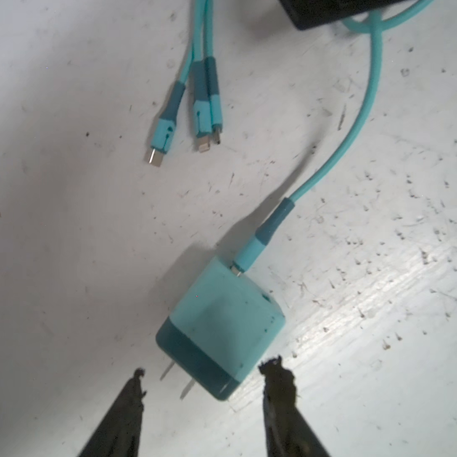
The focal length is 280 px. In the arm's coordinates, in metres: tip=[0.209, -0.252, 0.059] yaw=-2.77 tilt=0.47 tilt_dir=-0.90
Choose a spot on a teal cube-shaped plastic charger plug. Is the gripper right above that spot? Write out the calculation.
Teal cube-shaped plastic charger plug: at (219, 328)
Going straight down, the gripper lands at: (206, 356)
Offset right in the image ≈ 0.006 m
Offset up in the image ≈ 0.012 m
Image right, in the arm's axes = (cos(yaw), sin(yaw)) = (cos(-2.77), sin(-2.77)) = (-0.932, -0.363)
Image up, in the arm's axes = (-sin(yaw), cos(yaw)) = (0.363, -0.932)
Move = offset right · image right + offset up · image up = 0.006 · (-0.932, -0.363) + 0.012 · (0.363, -0.932) = (-0.001, -0.013) m
Goal = tip + move = (0.209, -0.252) + (-0.001, -0.013) = (0.208, -0.265) m
Length of the move = √((-0.001)² + (-0.013)²) = 0.013 m
Lined up (within 0.02 m)? 0.013 < 0.02, so yes
